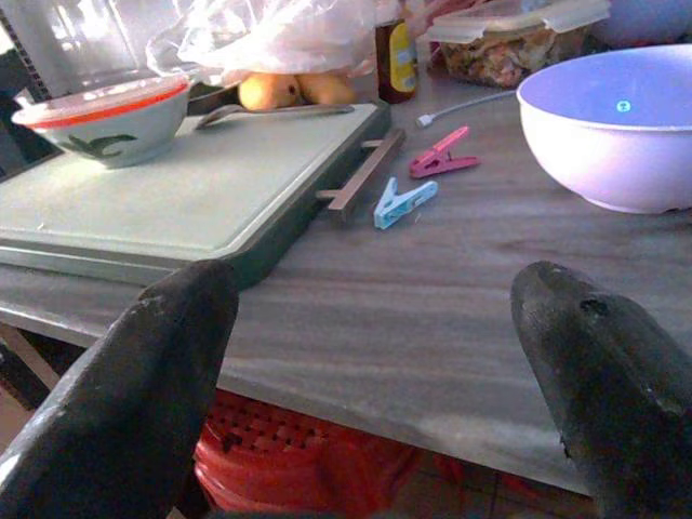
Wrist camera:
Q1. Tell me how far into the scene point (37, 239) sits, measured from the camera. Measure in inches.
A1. I'd say 12.0 in.

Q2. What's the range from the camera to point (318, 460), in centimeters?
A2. Approximately 44.3 cm.

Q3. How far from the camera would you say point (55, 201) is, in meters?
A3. Maybe 0.366 m.

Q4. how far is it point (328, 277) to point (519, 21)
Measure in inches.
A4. approx 13.1 in

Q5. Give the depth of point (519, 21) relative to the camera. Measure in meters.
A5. Around 0.405 m.

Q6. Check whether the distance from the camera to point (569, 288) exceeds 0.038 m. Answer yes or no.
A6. yes

